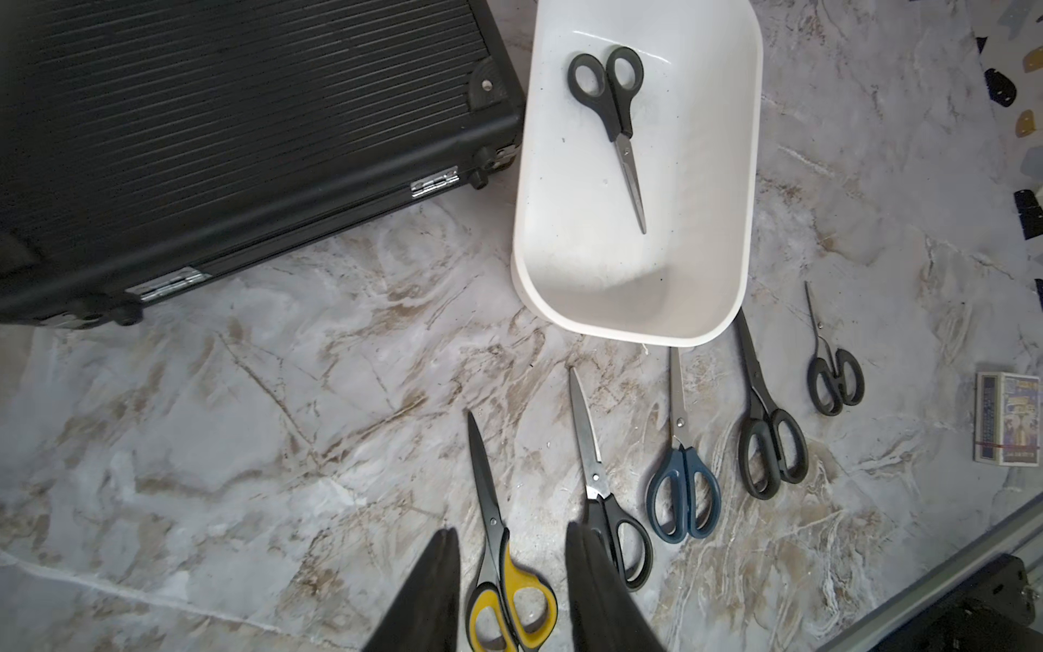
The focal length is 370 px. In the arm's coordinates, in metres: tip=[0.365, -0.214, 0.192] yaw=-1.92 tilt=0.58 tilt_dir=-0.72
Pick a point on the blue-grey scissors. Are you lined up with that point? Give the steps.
Blue-grey scissors: at (682, 465)
Where the gripper would land: (460, 425)
Offset right in the picture ≈ 0.177 m
Offset up in the picture ≈ -0.036 m
Picture right, in the arm's axes = (cos(yaw), sin(yaw)) = (cos(-1.92), sin(-1.92)) = (-0.342, -0.940)
Picture up, in the arm's axes = (-sin(yaw), cos(yaw)) = (0.940, -0.342)
Move = offset right · picture right + offset up · picture up = 0.177 · (-0.342, -0.940) + (-0.036) · (0.940, -0.342) = (-0.094, -0.154) m
Goal = tip + move = (0.365, -0.214) + (-0.094, -0.154) = (0.271, -0.368) m
Distance to move = √((-0.094)² + (-0.154)²) = 0.180 m
Lined up (within 0.02 m)? 0.180 ≥ 0.02, so no
